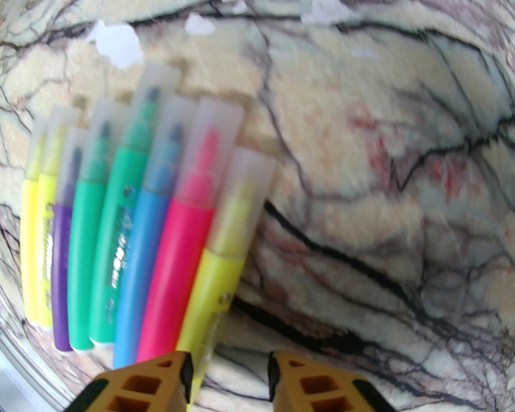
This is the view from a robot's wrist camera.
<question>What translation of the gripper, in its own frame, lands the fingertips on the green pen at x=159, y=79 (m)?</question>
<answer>0.032 meters to the left, 0.086 meters up, 0.056 meters forward</answer>
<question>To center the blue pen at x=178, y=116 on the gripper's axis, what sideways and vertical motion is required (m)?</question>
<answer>0.022 meters to the left, 0.072 meters up</answer>
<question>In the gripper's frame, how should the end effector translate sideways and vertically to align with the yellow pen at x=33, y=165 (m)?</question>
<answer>0.109 meters to the left, 0.053 meters up</answer>
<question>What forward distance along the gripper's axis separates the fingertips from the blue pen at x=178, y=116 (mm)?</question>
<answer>40 millimeters</answer>
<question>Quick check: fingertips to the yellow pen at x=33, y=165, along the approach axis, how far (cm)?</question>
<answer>5.4 centimeters</answer>
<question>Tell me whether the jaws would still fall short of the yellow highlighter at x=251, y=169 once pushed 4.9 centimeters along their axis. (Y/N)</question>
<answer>N</answer>
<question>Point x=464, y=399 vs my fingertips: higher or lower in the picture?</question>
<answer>lower</answer>
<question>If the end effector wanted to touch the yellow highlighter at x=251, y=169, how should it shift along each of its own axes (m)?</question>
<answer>0.004 meters to the right, 0.054 meters up, 0.030 meters forward</answer>
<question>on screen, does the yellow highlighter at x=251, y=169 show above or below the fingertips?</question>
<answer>above</answer>
